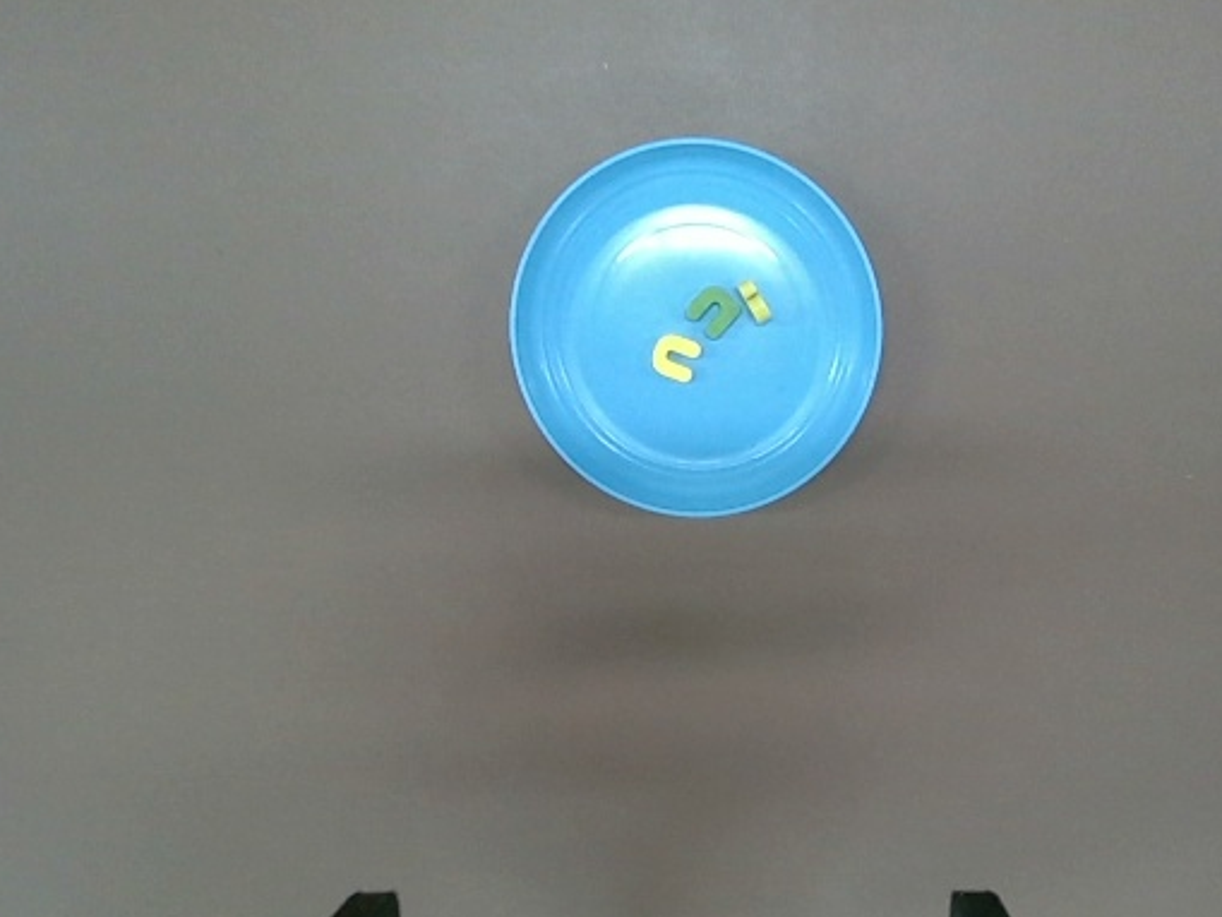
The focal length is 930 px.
[request] Hey, how wide's the blue plate?
Options: 19.8 cm | 9.9 cm
[reply] 19.8 cm
[request] Give the depth of the blue plate relative to the camera.
Options: 52.4 cm | 227.8 cm | 25.2 cm | 109.3 cm
[reply] 52.4 cm
